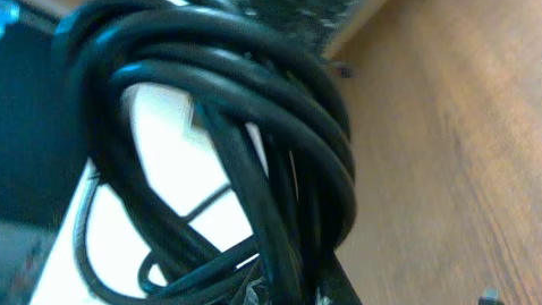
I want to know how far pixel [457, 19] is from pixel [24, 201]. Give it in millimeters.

755 millimeters

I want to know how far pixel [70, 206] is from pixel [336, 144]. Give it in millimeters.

640 millimeters

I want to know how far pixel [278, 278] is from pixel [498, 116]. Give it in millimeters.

494 millimeters

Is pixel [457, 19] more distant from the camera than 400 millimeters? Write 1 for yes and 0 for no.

1

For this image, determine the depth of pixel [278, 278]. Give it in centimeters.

7.3 centimeters

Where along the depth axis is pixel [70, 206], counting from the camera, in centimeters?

62.5 centimeters

